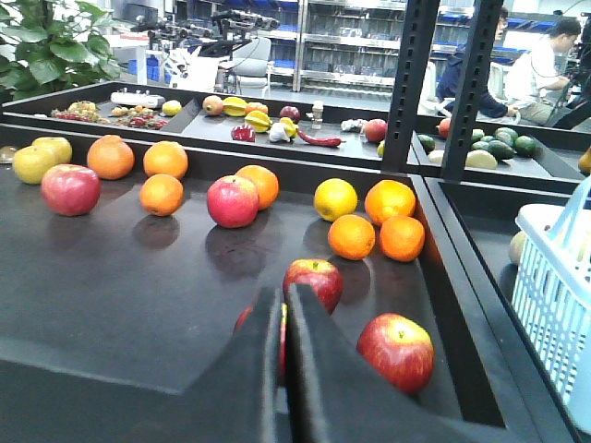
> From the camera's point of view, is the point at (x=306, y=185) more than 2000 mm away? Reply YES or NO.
NO
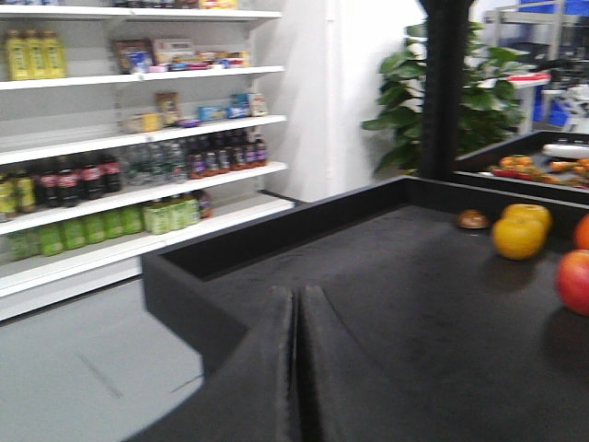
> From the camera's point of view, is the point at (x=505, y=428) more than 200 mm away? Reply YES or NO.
YES
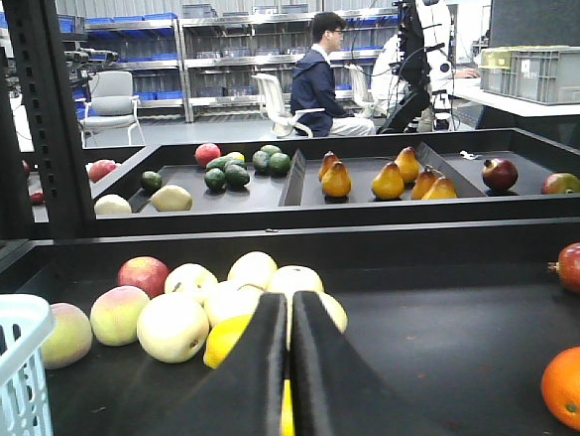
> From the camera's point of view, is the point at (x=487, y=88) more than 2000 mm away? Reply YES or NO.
YES
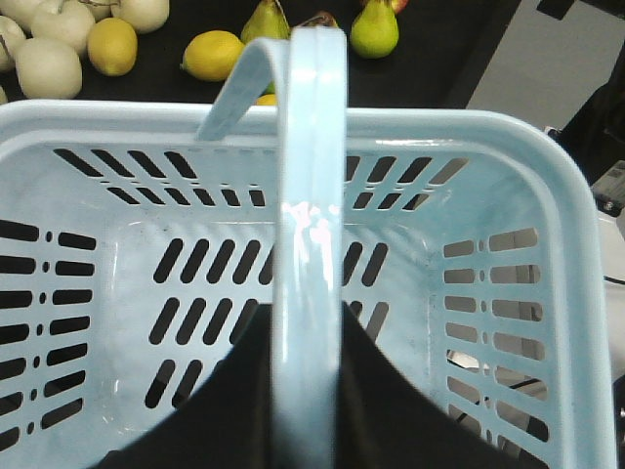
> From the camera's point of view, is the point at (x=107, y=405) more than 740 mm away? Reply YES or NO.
NO
